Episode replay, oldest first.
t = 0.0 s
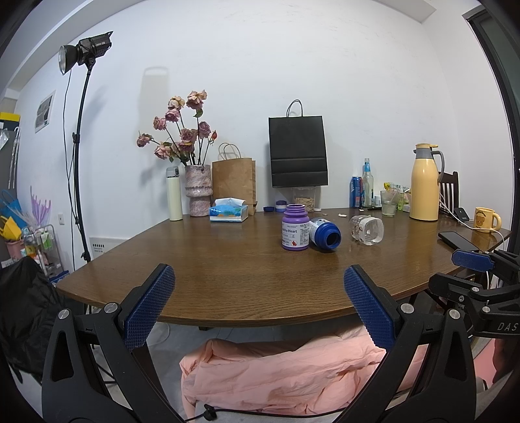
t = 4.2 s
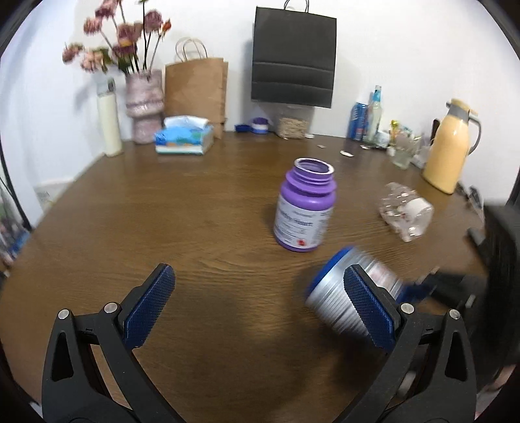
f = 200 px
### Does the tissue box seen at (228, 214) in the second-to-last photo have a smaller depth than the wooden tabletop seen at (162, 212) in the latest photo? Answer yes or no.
no

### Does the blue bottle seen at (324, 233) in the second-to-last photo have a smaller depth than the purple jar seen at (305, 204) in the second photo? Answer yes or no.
no

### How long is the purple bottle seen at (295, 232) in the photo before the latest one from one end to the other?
105 millimetres

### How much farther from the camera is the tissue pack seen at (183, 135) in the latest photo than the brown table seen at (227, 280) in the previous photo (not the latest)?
123 millimetres

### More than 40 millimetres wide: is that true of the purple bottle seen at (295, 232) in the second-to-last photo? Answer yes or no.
yes

